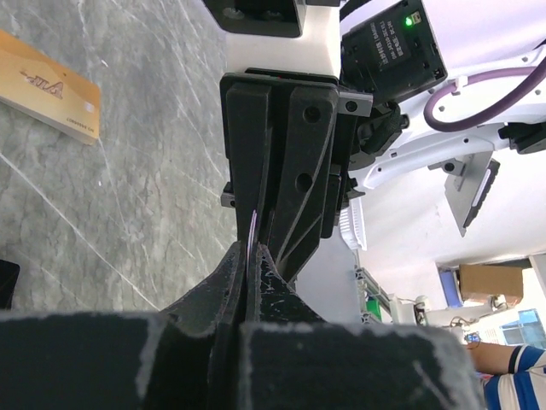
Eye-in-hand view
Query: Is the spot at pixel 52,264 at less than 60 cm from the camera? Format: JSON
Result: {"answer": true}
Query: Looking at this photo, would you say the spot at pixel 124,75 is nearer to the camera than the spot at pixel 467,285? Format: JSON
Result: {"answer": true}
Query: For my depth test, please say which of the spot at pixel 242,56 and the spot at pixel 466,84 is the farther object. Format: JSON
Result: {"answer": "spot at pixel 466,84"}
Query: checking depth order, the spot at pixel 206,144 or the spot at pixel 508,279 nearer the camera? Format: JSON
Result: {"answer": "spot at pixel 206,144"}
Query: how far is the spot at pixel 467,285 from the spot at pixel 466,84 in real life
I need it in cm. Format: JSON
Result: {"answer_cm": 245.9}
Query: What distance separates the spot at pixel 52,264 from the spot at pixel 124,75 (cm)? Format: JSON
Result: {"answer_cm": 21.5}
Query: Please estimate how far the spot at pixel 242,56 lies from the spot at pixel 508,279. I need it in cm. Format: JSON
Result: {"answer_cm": 269.0}
